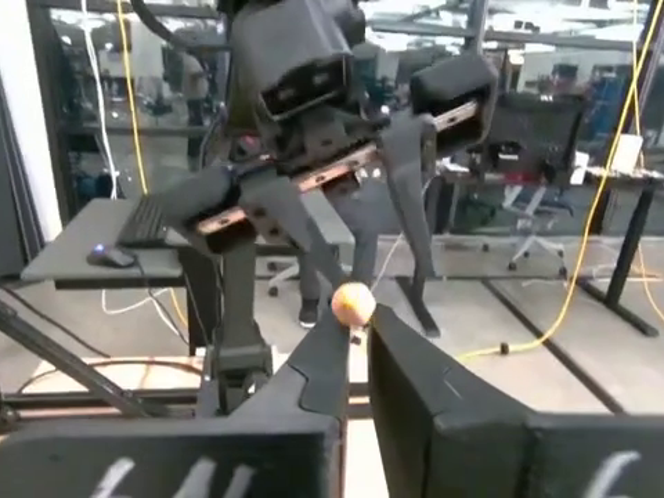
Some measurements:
[request] The point at (554, 381): more than 4 meters from the lens or not?
[reply] no
[request] The point at (649, 94): more than 7 meters from the lens or not?
[reply] no
[request] The point at (530, 28): more than 2 meters from the lens or not?
[reply] yes
[request] The point at (26, 181): more than 2 meters from the lens or not?
[reply] yes
[request] The point at (130, 302): more than 1 meter from the lens or not?
[reply] yes
[request] The point at (278, 390): more than 0.04 meters from the lens or not?
[reply] yes
[request] how about the point at (340, 378), is it farther than 0.1 meters from the camera
[reply] no
